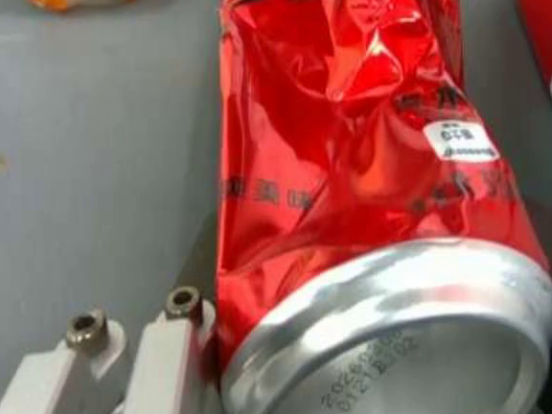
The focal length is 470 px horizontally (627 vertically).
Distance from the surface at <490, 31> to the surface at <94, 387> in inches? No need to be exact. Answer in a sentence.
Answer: The actual distance between the surface at <94, 387> and the surface at <490, 31> is close to 7 in.
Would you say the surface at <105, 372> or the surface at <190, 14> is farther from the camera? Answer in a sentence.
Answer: From the camera's viewpoint, the farther of the surface at <105, 372> and the surface at <190, 14> is the surface at <190, 14>.
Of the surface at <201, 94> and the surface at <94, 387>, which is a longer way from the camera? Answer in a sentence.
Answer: Seen from the camera, of the surface at <201, 94> and the surface at <94, 387> the further one is the surface at <201, 94>.
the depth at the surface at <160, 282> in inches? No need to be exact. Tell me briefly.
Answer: The surface at <160, 282> is at a depth of 5 in.
